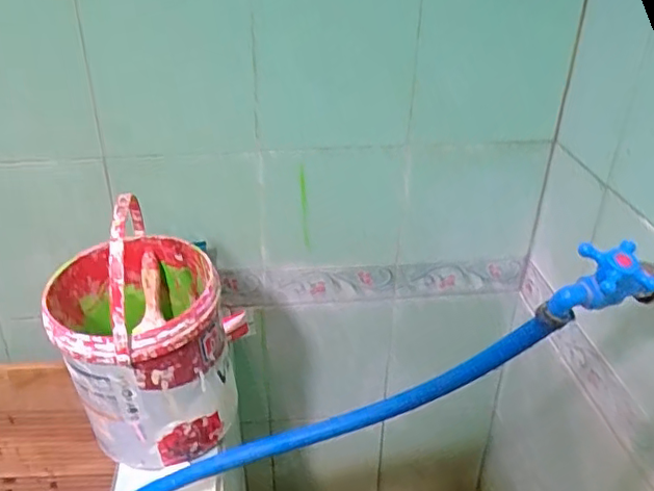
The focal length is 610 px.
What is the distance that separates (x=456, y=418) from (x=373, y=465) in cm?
18.6

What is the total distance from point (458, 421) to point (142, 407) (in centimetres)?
75.7

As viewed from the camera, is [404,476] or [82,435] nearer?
[82,435]

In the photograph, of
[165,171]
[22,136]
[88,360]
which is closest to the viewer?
[88,360]

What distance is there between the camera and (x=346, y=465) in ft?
3.89

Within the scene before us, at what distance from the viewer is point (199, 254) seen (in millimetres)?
702

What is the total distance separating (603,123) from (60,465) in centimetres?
96.7

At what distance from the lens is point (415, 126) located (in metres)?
0.94

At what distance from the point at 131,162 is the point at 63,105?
0.21m

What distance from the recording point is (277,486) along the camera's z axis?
1.20 meters

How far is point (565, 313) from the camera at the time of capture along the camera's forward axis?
485mm

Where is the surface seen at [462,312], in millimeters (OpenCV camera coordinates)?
(227, 113, 1038)

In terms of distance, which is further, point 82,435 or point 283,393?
point 283,393

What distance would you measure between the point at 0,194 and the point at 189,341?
787mm

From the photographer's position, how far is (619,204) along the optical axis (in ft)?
2.42

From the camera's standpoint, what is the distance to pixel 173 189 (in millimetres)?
1051

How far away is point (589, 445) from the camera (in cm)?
86.4

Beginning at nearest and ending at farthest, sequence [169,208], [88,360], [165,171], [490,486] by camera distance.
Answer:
[88,360]
[165,171]
[169,208]
[490,486]

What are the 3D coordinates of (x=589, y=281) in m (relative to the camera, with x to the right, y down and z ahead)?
(0.201, 0.028, 0.480)

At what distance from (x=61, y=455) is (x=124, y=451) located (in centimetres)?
39.6

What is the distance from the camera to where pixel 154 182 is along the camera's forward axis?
40.07 inches

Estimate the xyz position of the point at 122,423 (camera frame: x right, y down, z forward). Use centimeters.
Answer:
(-21.9, 19.0, 63.4)

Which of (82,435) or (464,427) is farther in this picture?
(464,427)
